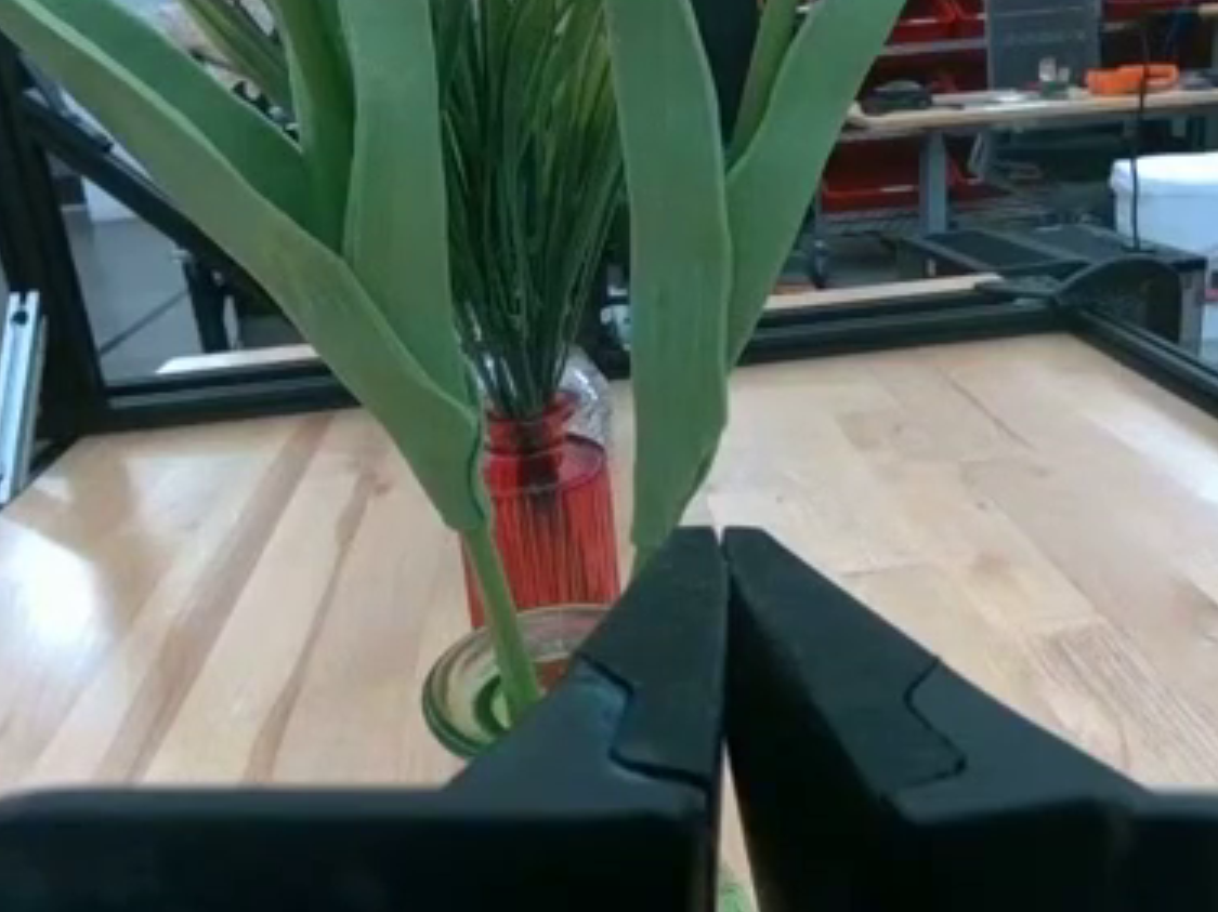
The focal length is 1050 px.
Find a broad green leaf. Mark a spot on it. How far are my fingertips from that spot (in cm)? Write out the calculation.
Where the fingertips would meet: pixel (730, 564), depth ≈ 10.9 cm
Broad green leaf: pixel (660, 60), depth ≈ 13.6 cm
Forward = object depth - fingertip depth = 13.6 - 10.9 = 2.7 cm
Right of the fingertips ≈ -0.6 cm
Down from the fingertips ≈ -6.1 cm
Total distance = √(forward² + right² + down²) = √(2.7² + (-0.6)² + (-6.1)²) = 6.7 cm
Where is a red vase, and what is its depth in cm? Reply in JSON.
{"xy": [544, 465], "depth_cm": 33.1}
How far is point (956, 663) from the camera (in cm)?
40.5
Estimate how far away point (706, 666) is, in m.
0.073
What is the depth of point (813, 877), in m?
0.072
